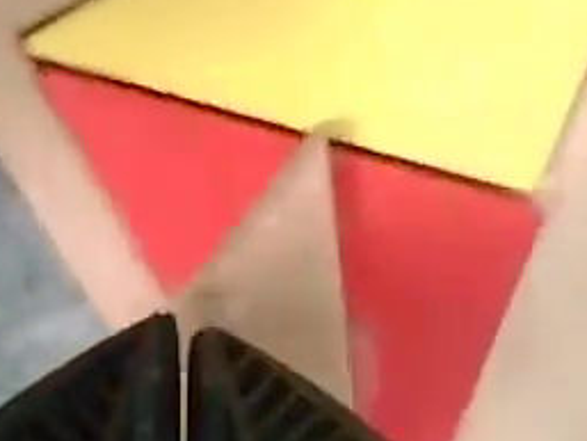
What depth does the camera see pixel (35, 183) at? Round it. 13 centimetres
Tell me the distance from the viewpoint to pixel (46, 44). Round it. 13 centimetres
Looking at this photo, what's the depth of pixel (551, 7)? Round it. 13 centimetres
Please estimate how far pixel (35, 183) lies from pixel (215, 369). Round it. 4 centimetres
From this vantage point, how far off is pixel (528, 83)? Round it. 13 centimetres
How far is pixel (215, 369) from where the picture was taken? Round it. 12 centimetres
I want the depth gap: how far behind pixel (467, 78) is pixel (528, 396)? Round it. 2 centimetres
